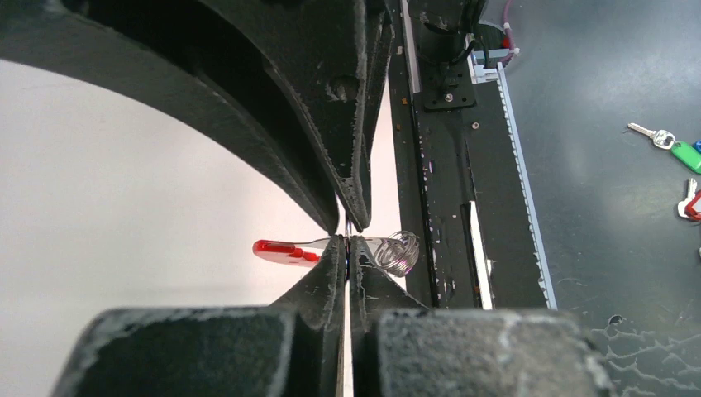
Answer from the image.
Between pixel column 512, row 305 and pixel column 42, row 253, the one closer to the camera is pixel column 512, row 305.
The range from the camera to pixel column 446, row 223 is 43.7 centimeters.
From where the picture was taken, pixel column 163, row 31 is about 6.1 centimeters away.
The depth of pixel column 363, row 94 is 8.3 centimeters.
